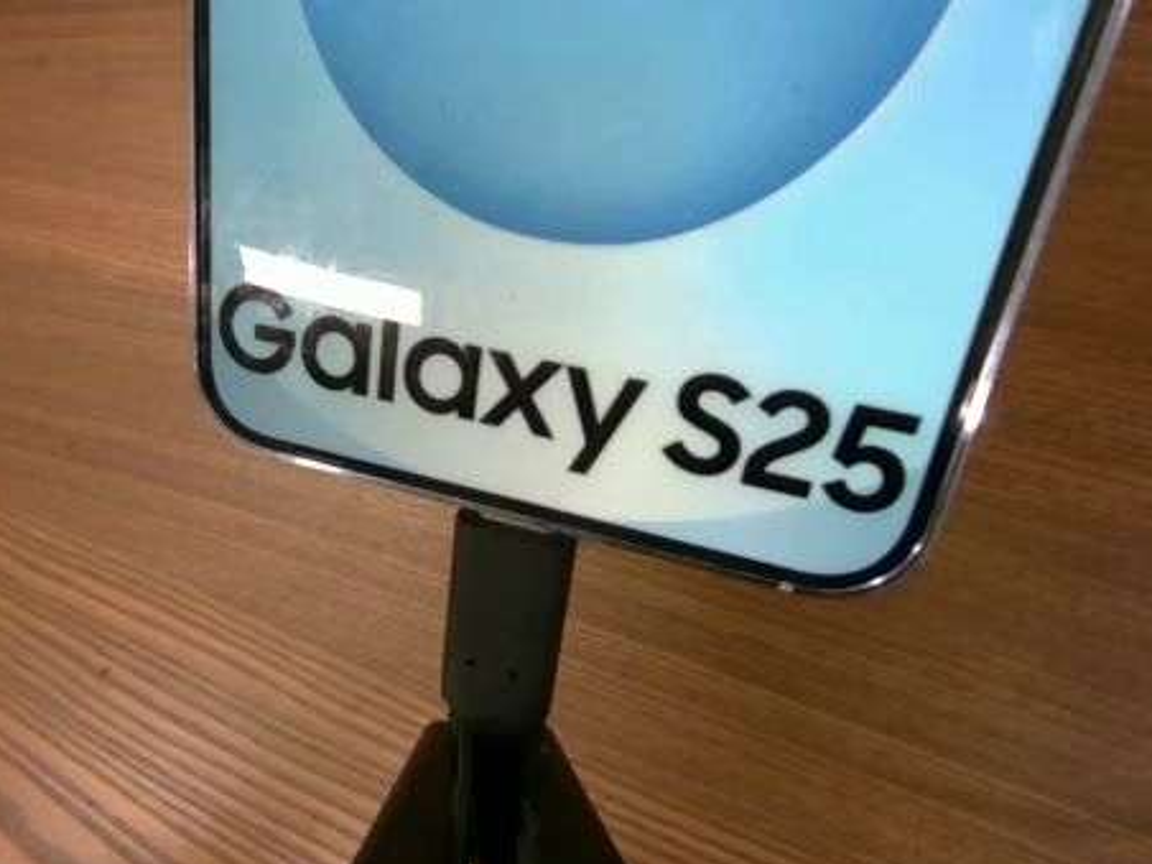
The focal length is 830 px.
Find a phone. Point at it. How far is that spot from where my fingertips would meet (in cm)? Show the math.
Where the fingertips would meet: pixel (489, 760), depth ≈ 9.5 cm
Phone: pixel (615, 238), depth ≈ 6.3 cm
Ahead = object depth − fingertip depth = 6.3 − 9.5 = -3.2 cm
Right of the fingertips ≈ 1.0 cm
Down from the fingertips ≈ -5.1 cm
Distance = √(ahead² + right² + down²) = √((-3.2)² + 1.0² + (-5.1)²) = 6.1 cm
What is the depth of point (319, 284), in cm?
7.1
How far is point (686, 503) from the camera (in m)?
0.067
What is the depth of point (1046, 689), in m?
0.238
